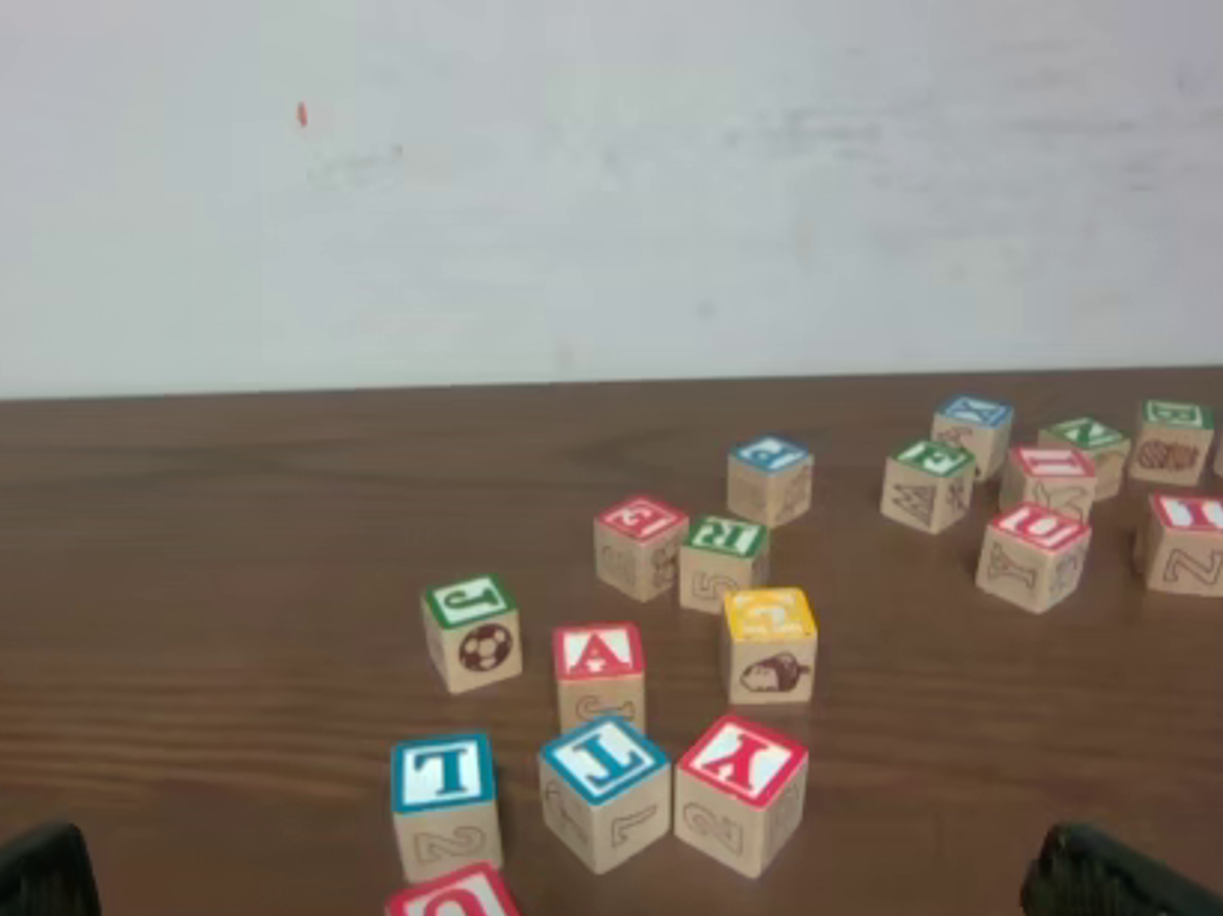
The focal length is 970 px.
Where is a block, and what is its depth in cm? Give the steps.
Position in the image: (741, 780)
Edges: (710, 853), (771, 731)
Size in the image = √((771 − 710)² + (853 − 731)²) = 136 px
Actual size ≈ 4.1 cm
Distance from the camera = focal length × actual size / size in the image = 970 × 4.1 / 136 = 29.2 cm
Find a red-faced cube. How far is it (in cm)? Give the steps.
Position in the image: (1033, 538)
Edges: (1015, 605), (1046, 511)
Size in the image = √((1046 − 1015)² + (605 − 511)²) = 99 px
Actual size ≈ 4.0 cm
Distance from the camera = focal length × actual size / size in the image = 970 × 4.0 / 99 = 39.2 cm
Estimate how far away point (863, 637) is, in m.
0.383
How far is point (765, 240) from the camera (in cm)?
56.9
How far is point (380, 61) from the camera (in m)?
0.538
